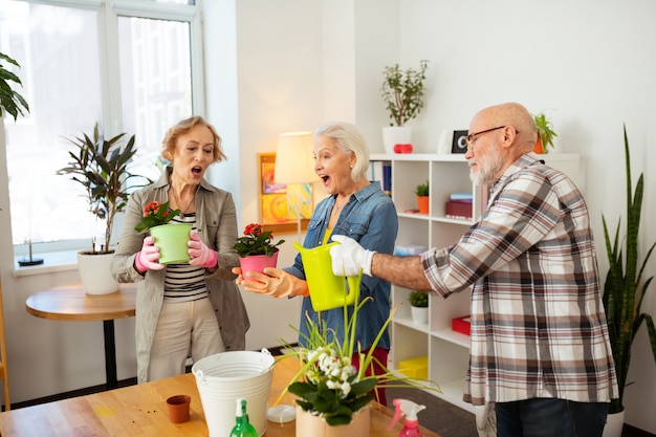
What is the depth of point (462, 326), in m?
3.729
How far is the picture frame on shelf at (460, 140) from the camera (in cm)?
360.7
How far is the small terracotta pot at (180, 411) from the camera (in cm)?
172.0
